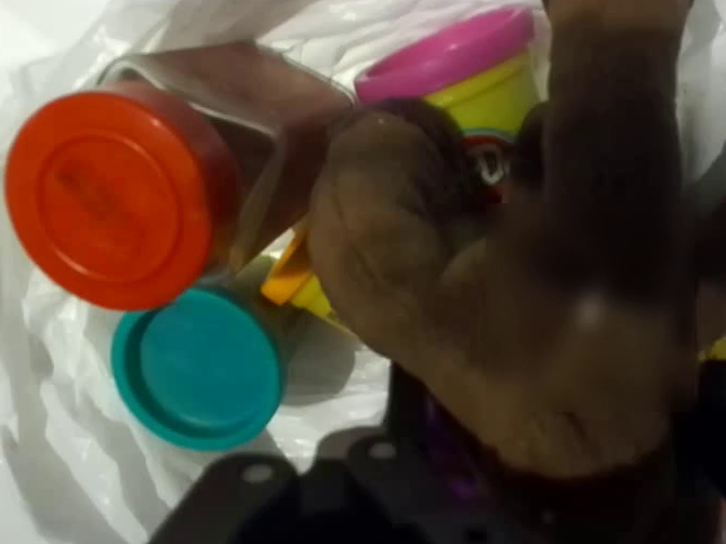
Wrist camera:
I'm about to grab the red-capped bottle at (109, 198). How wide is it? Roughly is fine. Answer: roughly 5 centimetres
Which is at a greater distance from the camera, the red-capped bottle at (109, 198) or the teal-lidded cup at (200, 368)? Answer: the teal-lidded cup
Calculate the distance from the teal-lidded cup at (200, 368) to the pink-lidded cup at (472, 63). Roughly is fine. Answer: roughly 11 centimetres
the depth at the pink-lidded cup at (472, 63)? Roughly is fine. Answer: roughly 19 centimetres
